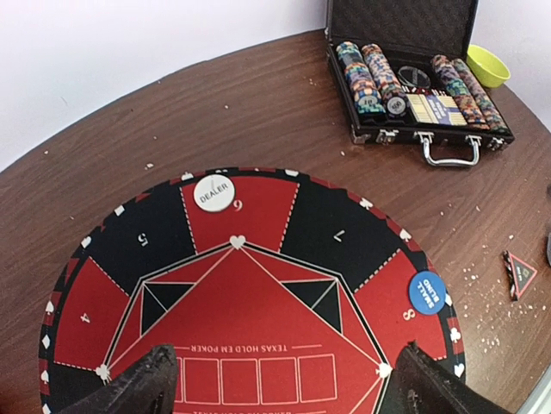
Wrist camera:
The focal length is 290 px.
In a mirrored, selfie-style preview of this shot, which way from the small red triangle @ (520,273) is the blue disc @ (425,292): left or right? right
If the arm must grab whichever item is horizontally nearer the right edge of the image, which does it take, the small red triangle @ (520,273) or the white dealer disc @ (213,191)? the small red triangle
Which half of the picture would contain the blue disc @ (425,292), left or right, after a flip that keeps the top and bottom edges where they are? left
